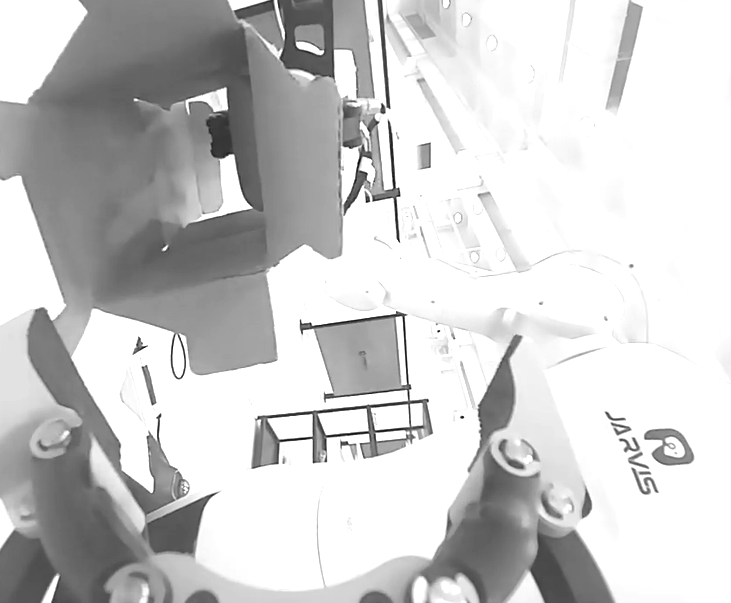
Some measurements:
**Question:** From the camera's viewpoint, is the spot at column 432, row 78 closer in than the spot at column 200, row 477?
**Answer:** no

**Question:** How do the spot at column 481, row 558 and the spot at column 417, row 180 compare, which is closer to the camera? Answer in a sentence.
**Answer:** For the spot at column 481, row 558 versus the spot at column 417, row 180, closer to the camera is the spot at column 481, row 558.

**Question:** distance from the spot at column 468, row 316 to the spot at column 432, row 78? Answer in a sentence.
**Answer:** The distance from the spot at column 468, row 316 to the spot at column 432, row 78 is 22.3 ft.

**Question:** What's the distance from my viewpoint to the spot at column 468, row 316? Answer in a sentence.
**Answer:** In camera coordinates, the spot at column 468, row 316 has a depth of 2.0 ft.

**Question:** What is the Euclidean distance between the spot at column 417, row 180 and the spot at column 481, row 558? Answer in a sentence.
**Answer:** distance from the spot at column 417, row 180 to the spot at column 481, row 558 is roughly 21.3 ft

